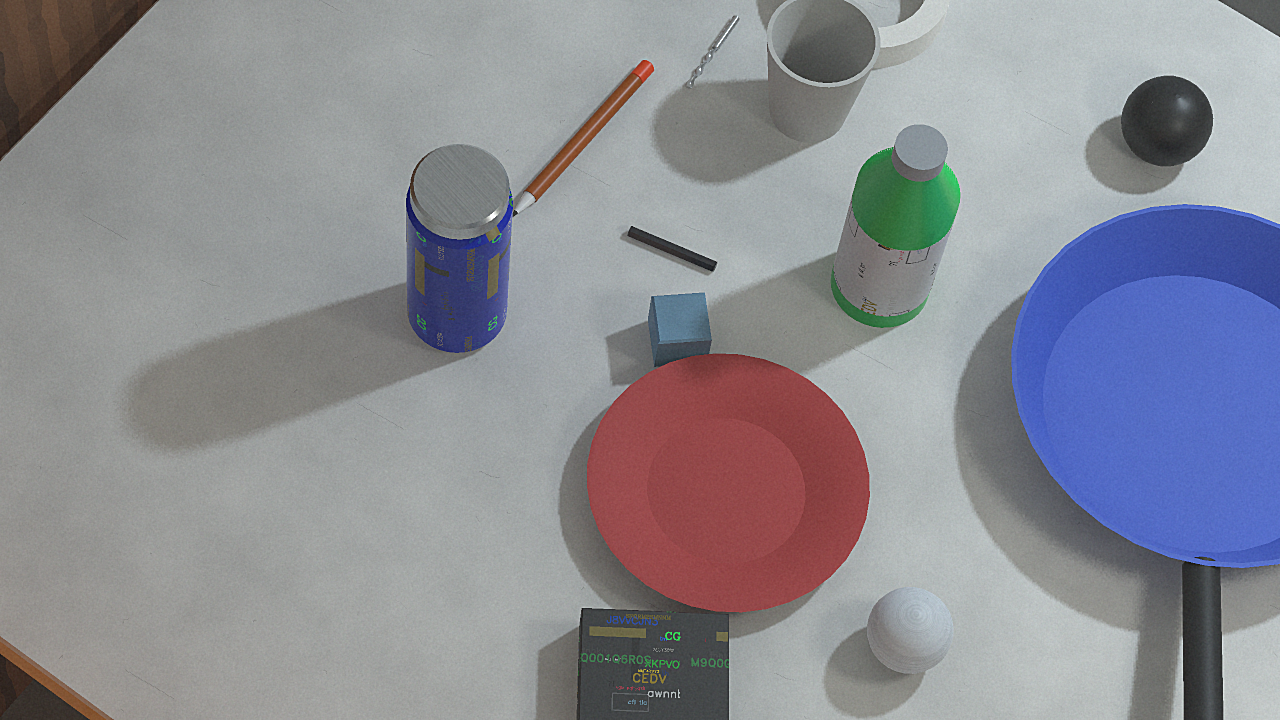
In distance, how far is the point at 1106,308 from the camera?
5.608 ft

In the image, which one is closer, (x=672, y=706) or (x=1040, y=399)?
(x=672, y=706)

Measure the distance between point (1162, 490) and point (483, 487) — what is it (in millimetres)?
402

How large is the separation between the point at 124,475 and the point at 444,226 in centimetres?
25.1

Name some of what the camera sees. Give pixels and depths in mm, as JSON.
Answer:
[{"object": "bottle", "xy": [896, 230], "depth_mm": 1597}, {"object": "pen", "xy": [584, 135], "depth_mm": 1733}]

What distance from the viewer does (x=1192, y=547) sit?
1.640 m

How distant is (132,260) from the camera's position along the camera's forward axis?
66.25 inches

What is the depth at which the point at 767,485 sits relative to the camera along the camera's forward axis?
5.377ft

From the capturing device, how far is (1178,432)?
1.674 meters

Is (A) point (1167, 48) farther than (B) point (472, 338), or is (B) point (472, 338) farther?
(A) point (1167, 48)

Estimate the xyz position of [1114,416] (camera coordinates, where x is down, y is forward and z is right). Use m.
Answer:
(0.034, 1.676, 0.285)

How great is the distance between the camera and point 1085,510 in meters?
1.600

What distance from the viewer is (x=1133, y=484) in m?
1.656

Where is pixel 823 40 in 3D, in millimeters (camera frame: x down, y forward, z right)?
(-199, 1741, 115)

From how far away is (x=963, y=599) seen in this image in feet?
5.311

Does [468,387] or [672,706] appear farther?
[468,387]

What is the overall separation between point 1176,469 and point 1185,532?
1.61 inches

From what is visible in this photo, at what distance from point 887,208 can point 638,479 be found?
0.215m
